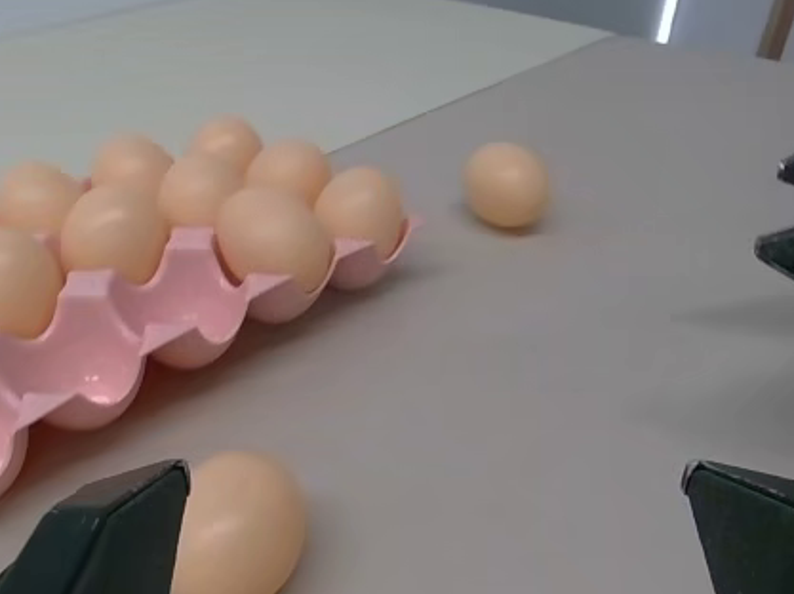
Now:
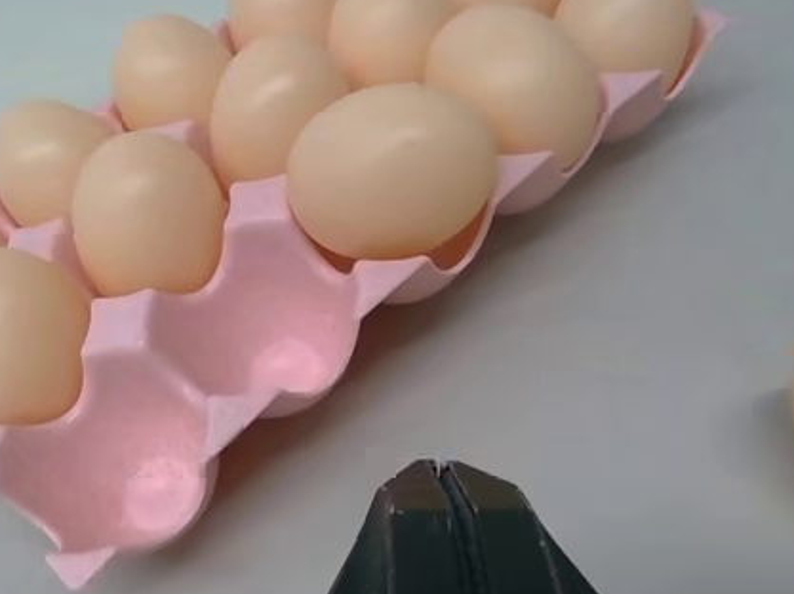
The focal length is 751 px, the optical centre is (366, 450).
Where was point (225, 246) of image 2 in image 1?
[57, 309]
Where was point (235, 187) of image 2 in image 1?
[71, 274]
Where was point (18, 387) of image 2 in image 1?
out of view
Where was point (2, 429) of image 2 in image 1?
out of view
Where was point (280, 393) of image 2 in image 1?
[78, 395]
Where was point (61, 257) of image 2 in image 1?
out of view
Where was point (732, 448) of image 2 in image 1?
[392, 467]
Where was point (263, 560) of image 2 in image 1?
hidden
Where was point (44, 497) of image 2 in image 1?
out of view
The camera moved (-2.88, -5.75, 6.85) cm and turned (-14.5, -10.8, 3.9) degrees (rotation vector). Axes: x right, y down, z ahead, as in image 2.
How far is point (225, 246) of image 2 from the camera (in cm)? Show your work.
Match in image 1: (57, 309)
Lens distortion: small
Without the rotation = (57, 309) rotated by (14.5, 10.8, -3.9) degrees = (180, 131)
Shift in y = 131 - 246 = -115 px
Pixels from centre = 131 - 450 = -319 px
Depth = (focal length * move down - pixels from centre * move ahead) / shift = (751 * (-5.75) - (-319) * 6.85) / (-115) = (-4318.25 - (-2185.15)) / (-115) = -2133.1 / (-115) = 18.5 cm
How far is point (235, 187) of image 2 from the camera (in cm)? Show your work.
Match in image 1: (71, 274)
Lens distortion: small
Without the rotation = (71, 274) rotated by (14.5, 10.8, -3.9) degrees = (188, 90)
Shift in y = 90 - 187 = -97 px
Pixels from centre = 90 - 450 = -360 px
Depth = (focal length * move down - pixels from centre * move ahead) / shift = (751 * (-5.75) - (-360) * 6.85) / (-97) = (-4318.25 - (-2466)) / (-97) = -1852.25 / (-97) = 19.1 cm
